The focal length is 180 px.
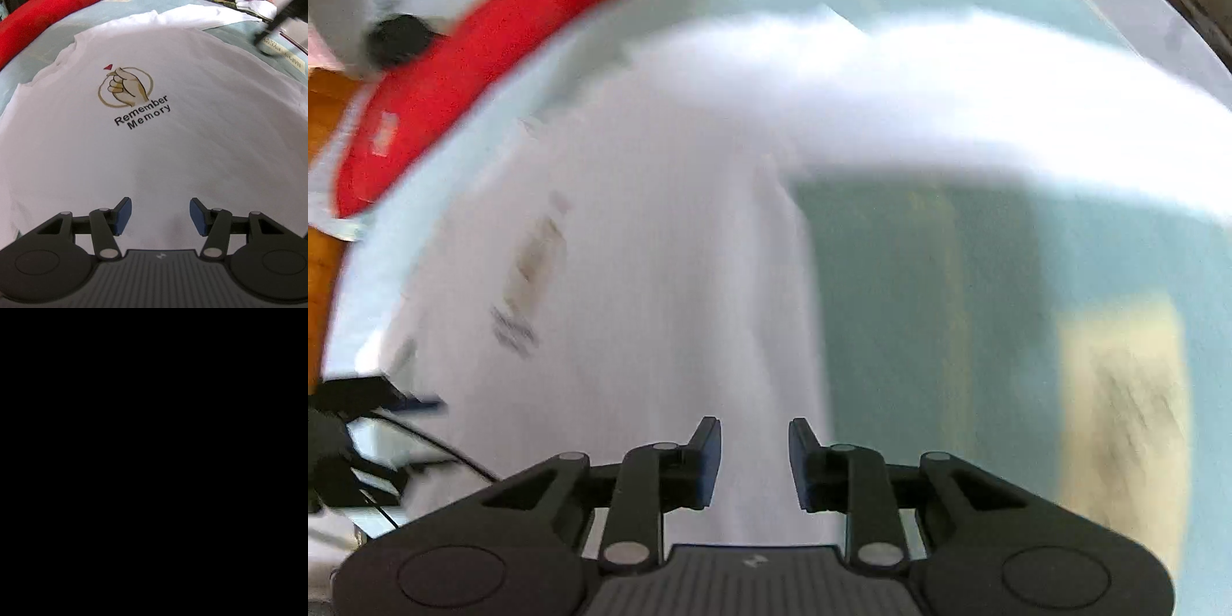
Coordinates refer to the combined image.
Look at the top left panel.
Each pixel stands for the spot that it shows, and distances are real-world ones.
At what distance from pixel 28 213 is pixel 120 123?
0.170m

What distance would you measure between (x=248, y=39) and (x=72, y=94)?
0.400m

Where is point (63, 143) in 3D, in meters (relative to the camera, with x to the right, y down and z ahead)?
(-0.120, -0.014, 0.215)

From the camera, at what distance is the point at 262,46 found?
309mm

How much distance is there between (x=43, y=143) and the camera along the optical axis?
21.7 centimetres

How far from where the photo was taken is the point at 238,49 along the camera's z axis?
29.0cm

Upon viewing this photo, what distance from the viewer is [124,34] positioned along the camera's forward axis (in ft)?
1.027

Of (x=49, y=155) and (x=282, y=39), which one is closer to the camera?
(x=49, y=155)

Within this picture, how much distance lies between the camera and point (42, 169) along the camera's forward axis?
0.661 feet

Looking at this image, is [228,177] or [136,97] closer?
[228,177]

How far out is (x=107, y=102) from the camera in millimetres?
235

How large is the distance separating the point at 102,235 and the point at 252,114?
0.242 meters

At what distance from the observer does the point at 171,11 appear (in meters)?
0.369

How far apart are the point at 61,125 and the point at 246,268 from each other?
25.6 centimetres

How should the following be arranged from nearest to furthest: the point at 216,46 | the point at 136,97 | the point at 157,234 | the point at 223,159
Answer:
the point at 157,234
the point at 223,159
the point at 136,97
the point at 216,46

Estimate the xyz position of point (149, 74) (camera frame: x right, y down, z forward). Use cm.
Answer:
(-0.8, -12.2, 25.4)

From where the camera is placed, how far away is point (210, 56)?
0.895ft

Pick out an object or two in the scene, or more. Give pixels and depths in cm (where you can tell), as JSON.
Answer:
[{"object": "white T-shirt", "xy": [186, 146], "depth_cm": 20.6}, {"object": "red cushion", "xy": [4, 45]}, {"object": "pale blue sheet", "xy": [13, 79]}]
